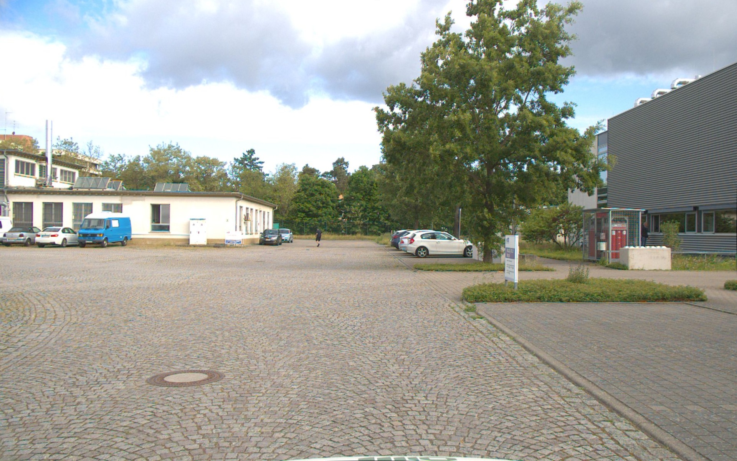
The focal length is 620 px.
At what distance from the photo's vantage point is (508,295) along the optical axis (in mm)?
13221

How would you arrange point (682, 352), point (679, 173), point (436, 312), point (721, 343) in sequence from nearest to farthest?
point (682, 352)
point (721, 343)
point (436, 312)
point (679, 173)

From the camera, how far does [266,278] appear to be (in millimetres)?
18964

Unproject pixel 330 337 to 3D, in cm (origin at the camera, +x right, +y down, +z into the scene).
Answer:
(-63, 151, 884)

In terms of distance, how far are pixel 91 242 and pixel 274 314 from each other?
37.8 meters

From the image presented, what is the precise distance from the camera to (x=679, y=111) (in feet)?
108

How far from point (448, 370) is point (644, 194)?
3407 cm

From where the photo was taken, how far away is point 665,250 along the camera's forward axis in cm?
2288

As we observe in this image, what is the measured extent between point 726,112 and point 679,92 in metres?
4.65

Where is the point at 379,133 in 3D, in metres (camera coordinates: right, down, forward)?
(0.23, -3.76, 26.10)

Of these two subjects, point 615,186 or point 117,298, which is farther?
point 615,186

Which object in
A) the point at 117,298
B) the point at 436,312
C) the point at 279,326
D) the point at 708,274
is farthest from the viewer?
the point at 708,274

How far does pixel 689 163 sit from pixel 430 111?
15663 millimetres

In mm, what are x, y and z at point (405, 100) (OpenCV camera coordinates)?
(1215, -4663, 24129)

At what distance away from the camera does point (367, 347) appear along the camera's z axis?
8.03 metres

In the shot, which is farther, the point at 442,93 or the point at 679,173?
the point at 679,173

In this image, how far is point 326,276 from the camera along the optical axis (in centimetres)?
2009

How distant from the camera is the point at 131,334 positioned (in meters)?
9.29

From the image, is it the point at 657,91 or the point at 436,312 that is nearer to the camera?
the point at 436,312

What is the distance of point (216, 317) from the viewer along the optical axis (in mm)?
10804

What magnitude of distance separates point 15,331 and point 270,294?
576 centimetres

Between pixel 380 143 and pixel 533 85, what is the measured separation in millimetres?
6612

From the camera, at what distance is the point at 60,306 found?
12.8 metres
